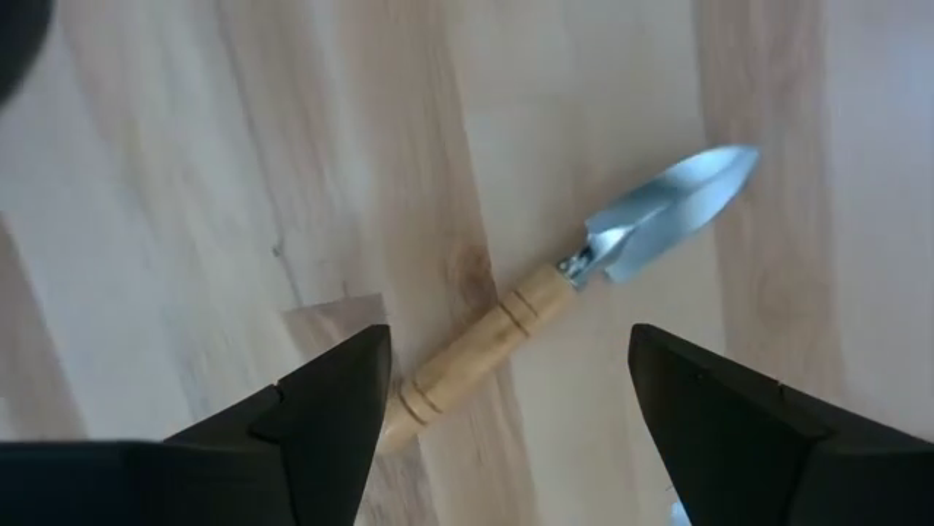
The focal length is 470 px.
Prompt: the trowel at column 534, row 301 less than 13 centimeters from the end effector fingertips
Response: yep

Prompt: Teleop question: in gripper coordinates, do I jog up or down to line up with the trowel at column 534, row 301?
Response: down

